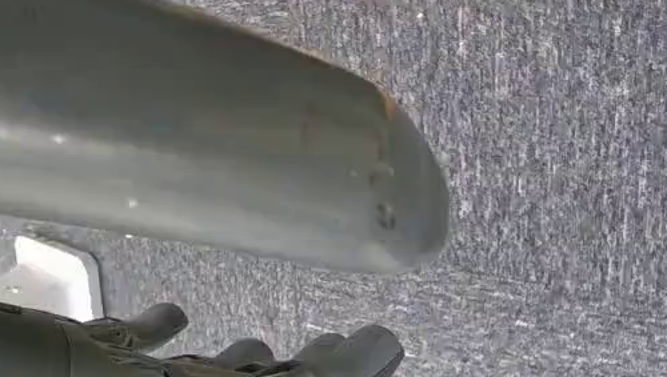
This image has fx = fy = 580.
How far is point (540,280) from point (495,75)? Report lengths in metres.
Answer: 0.222
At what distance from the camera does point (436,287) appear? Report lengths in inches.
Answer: 28.3
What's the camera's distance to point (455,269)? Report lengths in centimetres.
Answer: 69.7
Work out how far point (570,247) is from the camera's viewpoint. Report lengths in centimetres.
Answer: 62.1
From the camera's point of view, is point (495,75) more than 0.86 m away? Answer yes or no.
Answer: No.
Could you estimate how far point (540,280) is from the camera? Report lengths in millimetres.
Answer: 647
